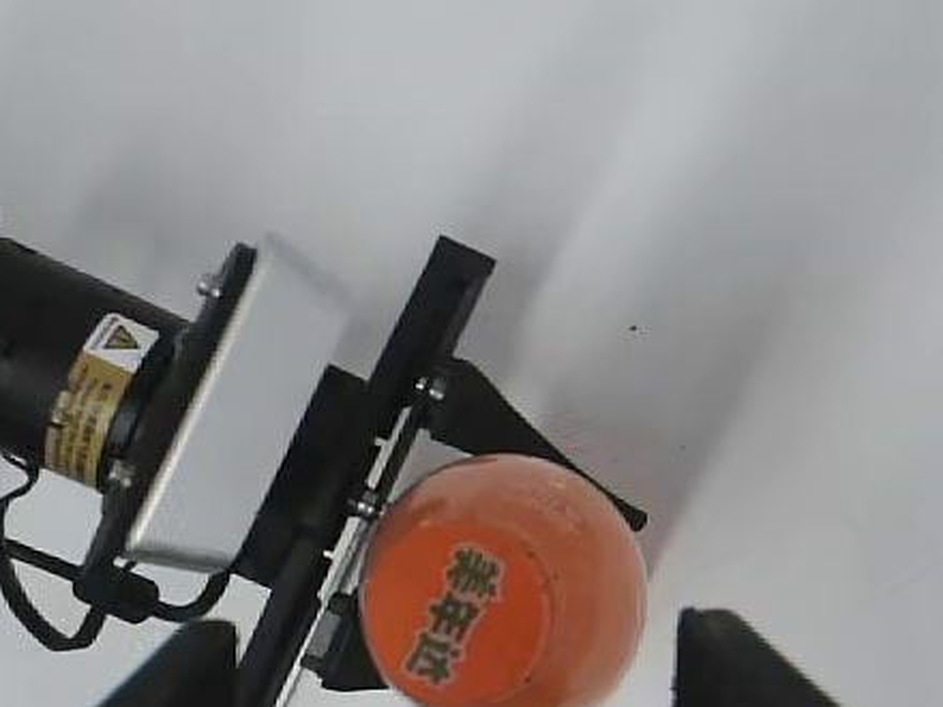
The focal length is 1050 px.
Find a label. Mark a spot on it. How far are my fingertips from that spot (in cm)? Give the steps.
Where the fingertips would meet: pixel (458, 695), depth ≈ 12.1 cm
Label: pixel (116, 343), depth ≈ 28.7 cm
Ahead = object depth - fingertip depth = 28.7 - 12.1 = 16.6 cm
Right of the fingertips ≈ -9.4 cm
Down from the fingertips ≈ -6.1 cm
Straight-line distance = √(ahead² + right² + down²) = √(16.6² + (-9.4)² + (-6.1)²) = 20.0 cm
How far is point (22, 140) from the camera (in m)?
0.452
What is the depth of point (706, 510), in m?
0.391
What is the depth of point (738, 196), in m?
0.396
